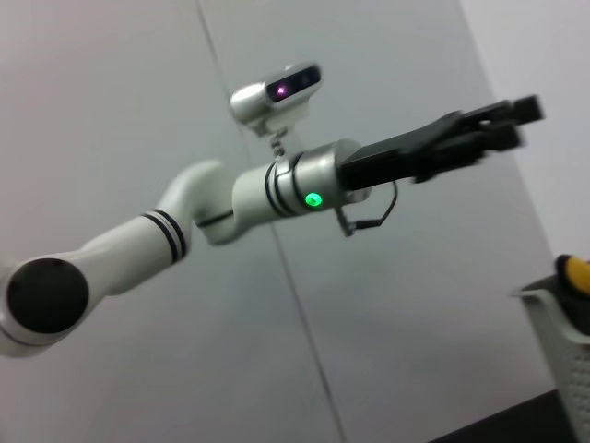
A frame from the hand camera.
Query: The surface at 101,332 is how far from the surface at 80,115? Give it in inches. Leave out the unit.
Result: 11
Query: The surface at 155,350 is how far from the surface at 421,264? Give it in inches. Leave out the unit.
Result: 14
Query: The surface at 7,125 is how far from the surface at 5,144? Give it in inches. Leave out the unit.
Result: 1
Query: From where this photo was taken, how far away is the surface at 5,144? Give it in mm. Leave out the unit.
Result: 705
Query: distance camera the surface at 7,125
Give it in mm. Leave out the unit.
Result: 709
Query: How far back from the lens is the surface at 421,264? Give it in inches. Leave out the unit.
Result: 30
